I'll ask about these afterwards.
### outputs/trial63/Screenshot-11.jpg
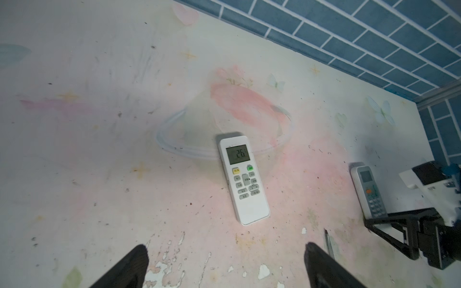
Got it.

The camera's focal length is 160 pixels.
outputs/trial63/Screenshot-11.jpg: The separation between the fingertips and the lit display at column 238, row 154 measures 0.186 metres.
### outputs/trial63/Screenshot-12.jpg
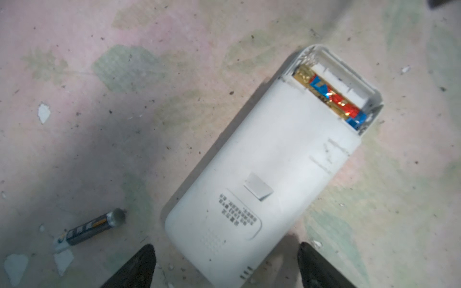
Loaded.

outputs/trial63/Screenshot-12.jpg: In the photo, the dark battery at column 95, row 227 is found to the left of the gripper.
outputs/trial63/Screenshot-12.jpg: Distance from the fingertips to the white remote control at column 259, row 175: 0.047 metres.
